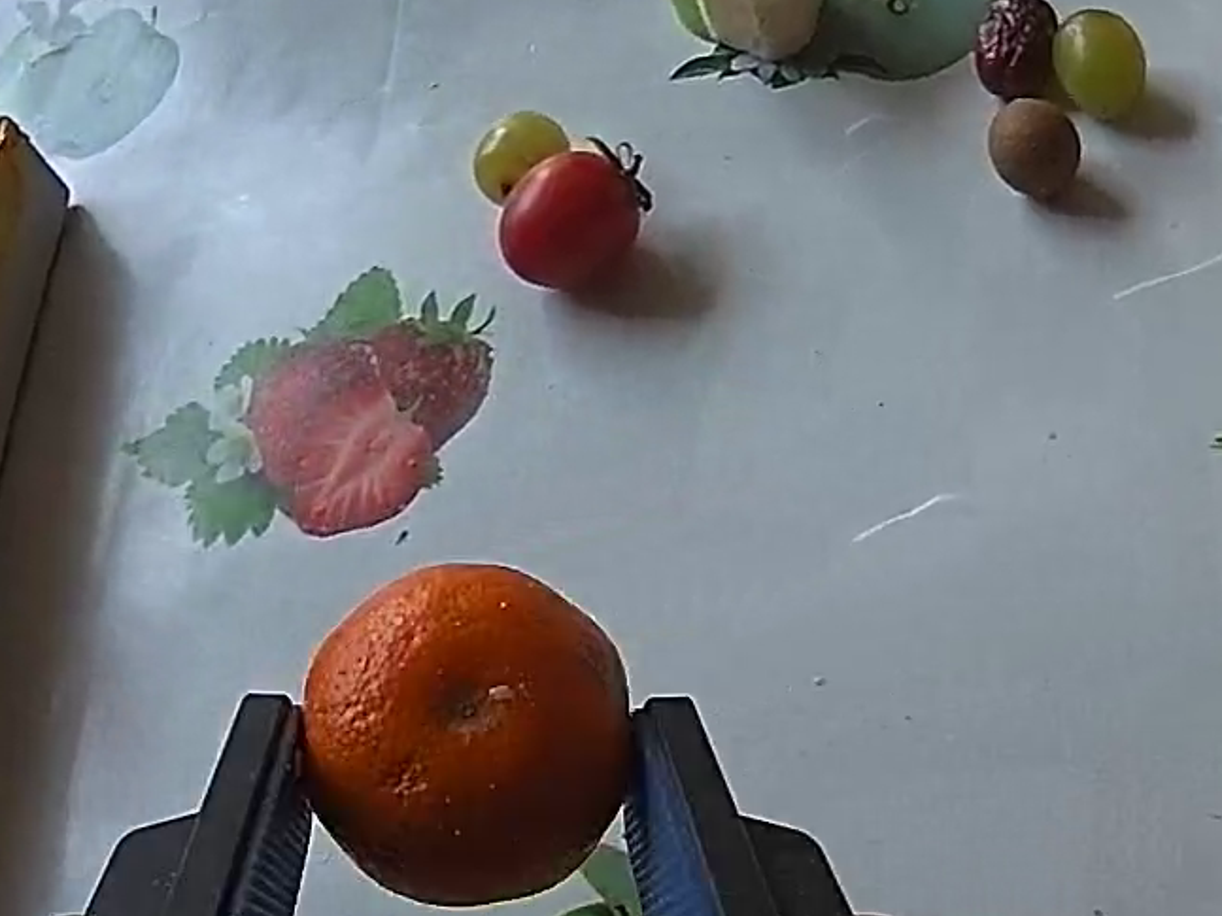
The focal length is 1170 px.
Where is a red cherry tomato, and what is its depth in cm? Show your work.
Location: (571, 216)
Edges: (546, 286), (597, 146)
Apparent size = sqrt((597 - 546)^2 + (286 - 146)^2) = 149 px
Real size: about 3.4 cm
Depth = focal length * real size / apparent size = 1170 * 3.4 / 149 = 26.7 cm
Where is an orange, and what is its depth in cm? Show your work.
Location: (465, 711)
Edges: (461, 565), (471, 903)
Apparent size = sqrt((471 - 461)^2 + (903 - 565)^2) = 338 px
Real size: about 3.5 cm
Depth = focal length * real size / apparent size = 1170 * 3.5 / 338 = 12.1 cm
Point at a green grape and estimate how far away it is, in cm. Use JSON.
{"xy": [1094, 46], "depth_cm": 23.0}
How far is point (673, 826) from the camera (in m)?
0.10
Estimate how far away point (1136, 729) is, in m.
0.17
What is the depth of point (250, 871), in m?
0.09
